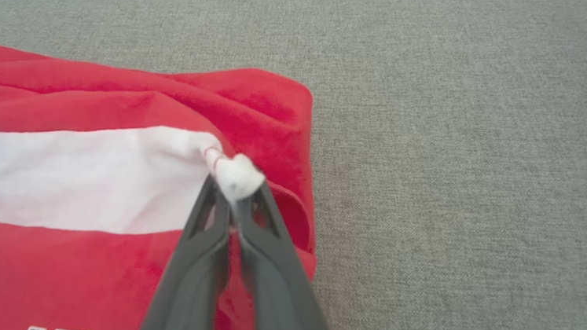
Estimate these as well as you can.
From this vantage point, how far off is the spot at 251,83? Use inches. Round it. 6 in, roughly.
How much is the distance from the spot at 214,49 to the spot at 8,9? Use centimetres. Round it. ~18 cm
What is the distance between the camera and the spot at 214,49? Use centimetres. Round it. Close to 23 cm.
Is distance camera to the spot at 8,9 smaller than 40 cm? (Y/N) Y
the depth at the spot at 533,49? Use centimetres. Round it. About 22 cm from the camera.
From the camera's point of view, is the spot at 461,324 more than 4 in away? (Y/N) Y
